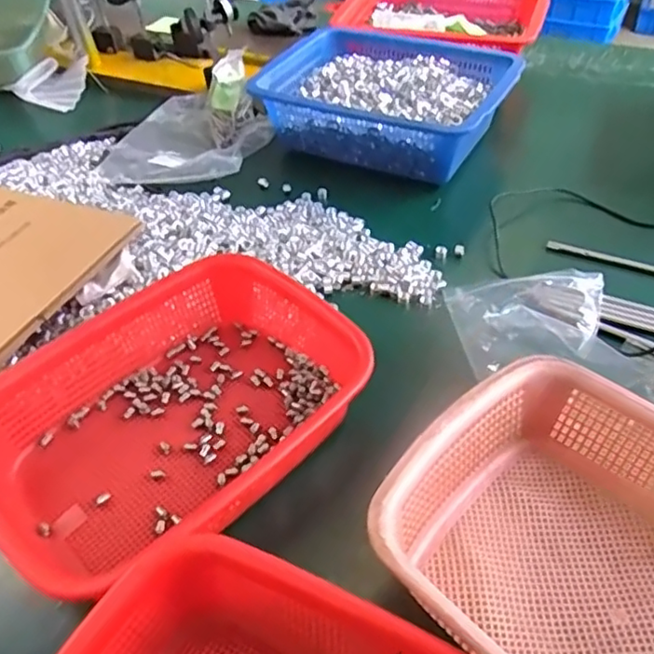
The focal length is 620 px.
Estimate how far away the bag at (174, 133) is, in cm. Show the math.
Edge pixels: (102, 158), (273, 137)
True size ≈ 22.8 cm
Size in pixels = √((273 - 102)² + (158 - 137)²) = 172 px
Depth = focal length × true size / size in pixels = 620 × 22.8 / 172 = 82.2 cm
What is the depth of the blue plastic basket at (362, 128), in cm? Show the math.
Edge pixels: (249, 81), (492, 121)
True size ≈ 33.5 cm
Size in pixels = √((492 - 249)² + (121 - 81)²) = 246 px
Depth = focal length × true size / size in pixels = 620 × 33.5 / 246 = 84.4 cm
